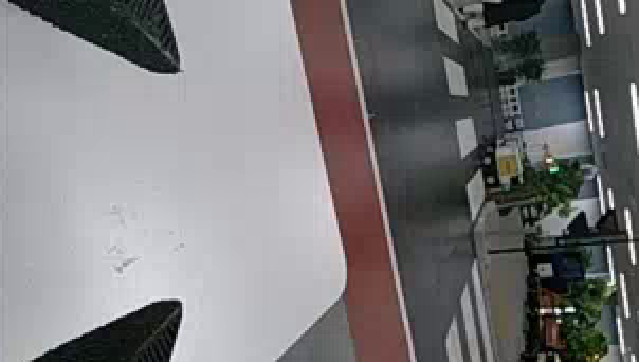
[request] Compute the depth of the spot at (420, 164) in camera coordinates. [metres] Digits only.
[reply] 4.39
[request] Depth of the spot at (250, 13) from the viewer, in metres? Digits only.
[reply] 0.50
[request] Which is closer to where the photo was taken from, the spot at (172, 219) or the spot at (555, 295)?
[reply] spot at (172, 219)
[request] Which is closest to the camera between the spot at (392, 360) and the spot at (447, 24)?
[reply] spot at (392, 360)
[request] Camera distance of the spot at (398, 297), in metres? Digits only.
[reply] 3.23
